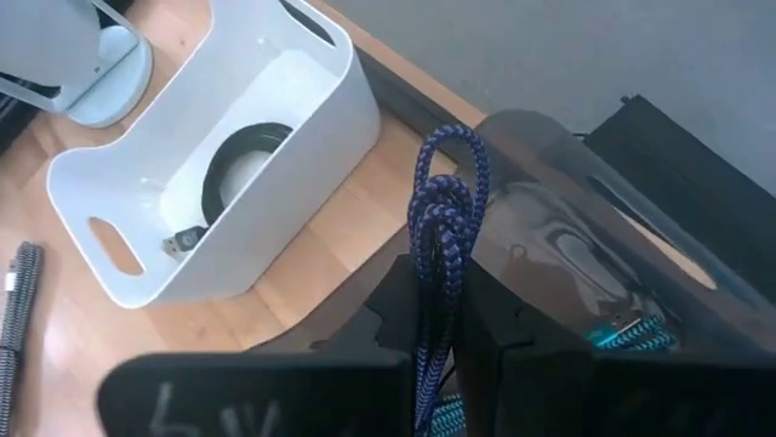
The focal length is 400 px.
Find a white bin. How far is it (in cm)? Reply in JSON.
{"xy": [262, 73], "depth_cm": 32.8}
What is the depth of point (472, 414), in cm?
7.8
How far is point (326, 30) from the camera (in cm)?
22.8
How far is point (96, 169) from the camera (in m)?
0.278
